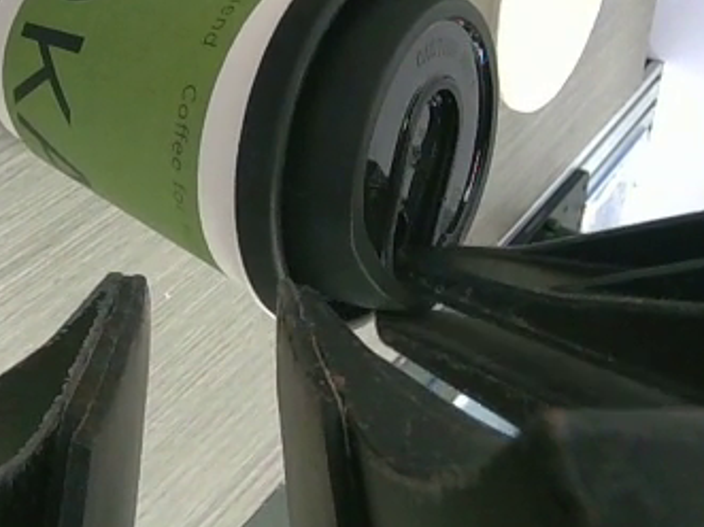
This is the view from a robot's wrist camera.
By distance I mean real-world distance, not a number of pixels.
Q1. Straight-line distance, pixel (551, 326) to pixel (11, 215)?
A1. ~16.8 centimetres

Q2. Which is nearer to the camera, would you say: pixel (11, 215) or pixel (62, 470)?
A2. pixel (62, 470)

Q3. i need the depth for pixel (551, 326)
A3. ~16.3 centimetres

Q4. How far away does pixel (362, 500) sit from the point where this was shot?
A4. ~6.6 centimetres

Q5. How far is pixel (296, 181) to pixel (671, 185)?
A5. ~87.6 centimetres

